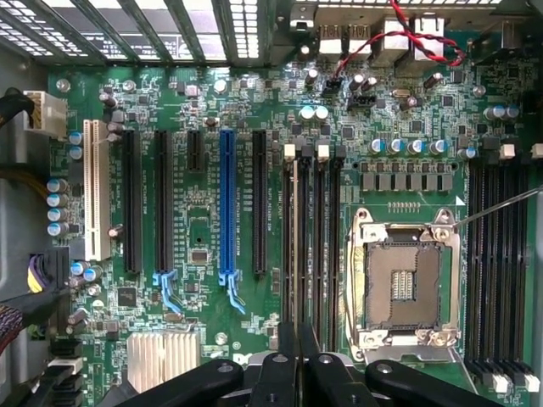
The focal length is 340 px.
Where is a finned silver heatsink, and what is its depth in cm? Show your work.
Position in the image: (161, 356)
Endpoints: (127, 362), (199, 362)
Apparent span = 199 - 127 = 72 px
True span ≈ 4.6 cm
Distance = focal length · true span / apparent span = 340 · 4.6 / 72 = 21.7 cm
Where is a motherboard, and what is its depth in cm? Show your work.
Position in the image: (231, 203)
Endpoints: (49, 232), (534, 231)
Apparent span = √((534 - 49)² + (232 - 231)²) = 485 px
True span ≈ 32.0 cm
Distance = focal length · true span / apparent span = 340 · 32.0 / 485 = 22.4 cm
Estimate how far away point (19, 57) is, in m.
0.198
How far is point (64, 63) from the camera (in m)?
0.212
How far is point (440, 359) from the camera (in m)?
0.212
